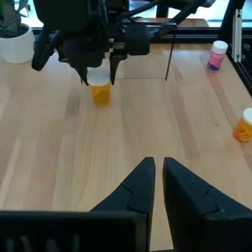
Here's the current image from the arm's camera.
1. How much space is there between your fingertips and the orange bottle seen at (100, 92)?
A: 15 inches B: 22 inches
A
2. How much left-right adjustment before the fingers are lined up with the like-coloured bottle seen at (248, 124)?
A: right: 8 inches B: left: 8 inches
A
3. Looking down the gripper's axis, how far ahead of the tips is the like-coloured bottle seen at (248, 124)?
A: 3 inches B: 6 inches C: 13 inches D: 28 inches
C
